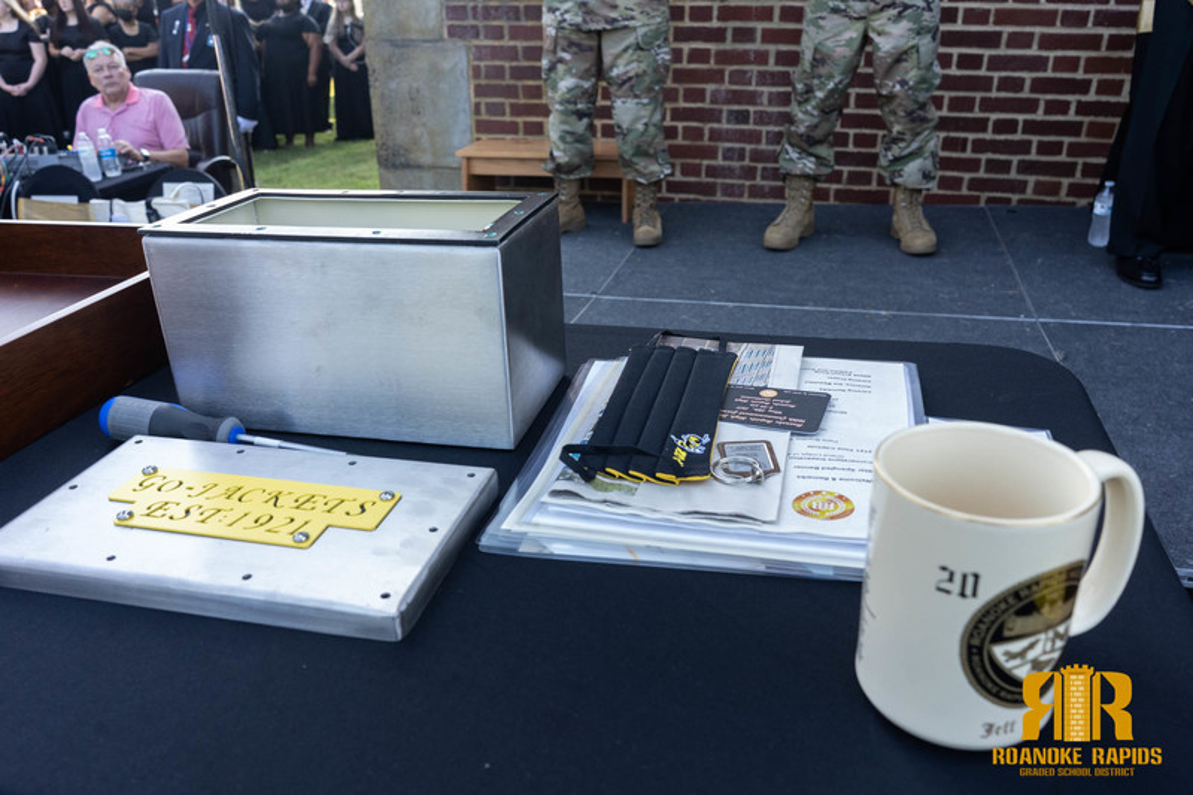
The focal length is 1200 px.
The blue handled screwdriver further away than the spot at pixel x=718, y=619? (Y/N)
Y
I need to know: is the stack of documents over 40 centimeters from the camera? (Y/N)
Y
Quick one: depth of the stainless steel box?
Its depth is about 86.3 centimeters.
Q: distance between the stainless steel box at x=366, y=312 and the stack of documents at x=713, y=507?
Roughly 28.9 centimeters in a straight line.
How far off is the spot at pixel x=163, y=467 from whoever took this picture?
That's 82.7 centimeters.
Depth estimate for the spot at pixel x=294, y=521, please.
75.9 centimeters, roughly.
How far back from the lens is the spot at pixel x=400, y=299?
The camera is 85.0 centimeters from the spot at pixel x=400, y=299.
